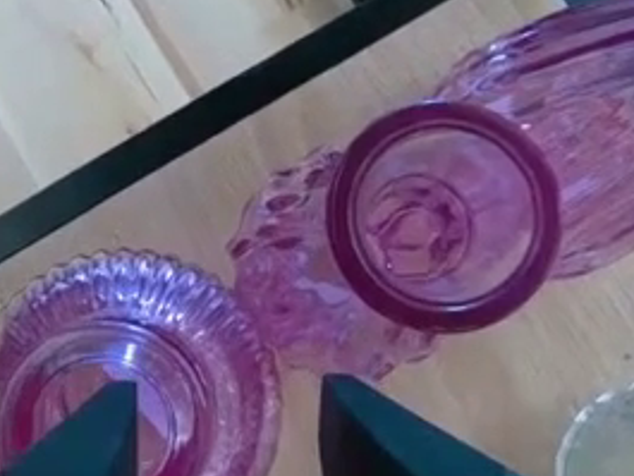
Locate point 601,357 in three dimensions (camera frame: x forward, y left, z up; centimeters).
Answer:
(24.7, -8.1, -3.6)

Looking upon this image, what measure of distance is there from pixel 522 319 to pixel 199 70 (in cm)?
21.8

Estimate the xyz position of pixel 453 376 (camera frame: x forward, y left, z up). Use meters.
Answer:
(0.238, -0.039, -0.041)

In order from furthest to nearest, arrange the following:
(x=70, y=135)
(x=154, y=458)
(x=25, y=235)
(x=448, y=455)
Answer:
(x=70, y=135), (x=25, y=235), (x=154, y=458), (x=448, y=455)

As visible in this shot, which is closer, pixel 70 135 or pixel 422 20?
pixel 422 20

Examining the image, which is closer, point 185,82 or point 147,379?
point 147,379

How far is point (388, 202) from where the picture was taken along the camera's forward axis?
0.429 ft

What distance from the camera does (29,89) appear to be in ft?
1.23

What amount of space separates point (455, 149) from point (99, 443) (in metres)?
0.08

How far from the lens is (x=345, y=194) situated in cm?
12.6

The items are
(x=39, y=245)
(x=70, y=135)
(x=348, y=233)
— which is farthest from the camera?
(x=70, y=135)

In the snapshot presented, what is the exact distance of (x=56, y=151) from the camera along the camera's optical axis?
1.225 feet

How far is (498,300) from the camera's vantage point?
0.13 meters

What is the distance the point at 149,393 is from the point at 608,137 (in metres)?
0.11

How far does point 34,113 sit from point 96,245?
178 mm

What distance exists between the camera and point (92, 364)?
0.344 feet

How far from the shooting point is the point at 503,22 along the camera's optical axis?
0.824 feet

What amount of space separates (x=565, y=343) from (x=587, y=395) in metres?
0.02

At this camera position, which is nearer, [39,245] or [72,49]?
[39,245]

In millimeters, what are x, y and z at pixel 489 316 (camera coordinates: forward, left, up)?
(127, -26, -12)

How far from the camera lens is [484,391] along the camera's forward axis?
240mm

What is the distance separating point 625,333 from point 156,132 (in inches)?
5.91

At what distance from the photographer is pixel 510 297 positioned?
128 mm
